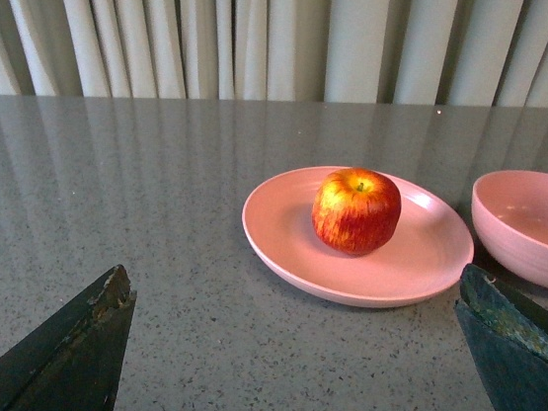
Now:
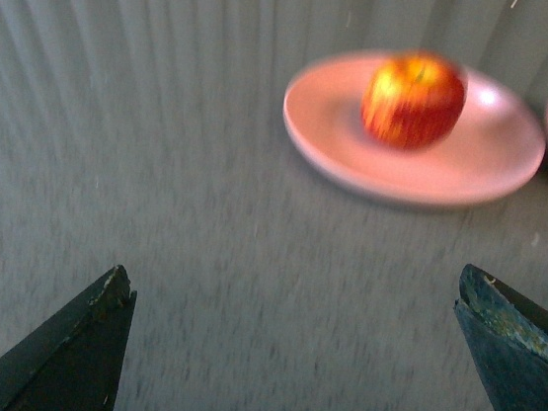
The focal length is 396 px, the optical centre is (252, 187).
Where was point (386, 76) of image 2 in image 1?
[331, 188]
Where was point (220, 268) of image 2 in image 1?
[185, 383]
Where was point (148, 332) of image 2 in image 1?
out of view
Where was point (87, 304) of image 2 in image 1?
on the gripper
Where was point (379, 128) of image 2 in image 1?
[329, 234]
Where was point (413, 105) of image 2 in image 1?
[356, 212]
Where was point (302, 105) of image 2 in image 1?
[260, 213]
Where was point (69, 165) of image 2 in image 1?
[33, 282]
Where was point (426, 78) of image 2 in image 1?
[365, 189]
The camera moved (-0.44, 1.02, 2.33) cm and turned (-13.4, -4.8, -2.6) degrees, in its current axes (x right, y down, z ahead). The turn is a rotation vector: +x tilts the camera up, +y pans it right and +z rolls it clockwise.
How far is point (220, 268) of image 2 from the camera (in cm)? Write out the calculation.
Match in image 1: (185, 383)
Lens distortion: small
Corrected for the turn = (185, 383) rotated by (13.4, 4.8, 2.6) degrees = (217, 274)
Disparity in y = 274 - 268 = 6 px, too small to triangulate
Depth by eye ≈ 23.6 cm
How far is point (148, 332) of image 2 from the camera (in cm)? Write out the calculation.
Match in image 1: out of view, so can't triangulate
Depth by eye ≈ 20.7 cm
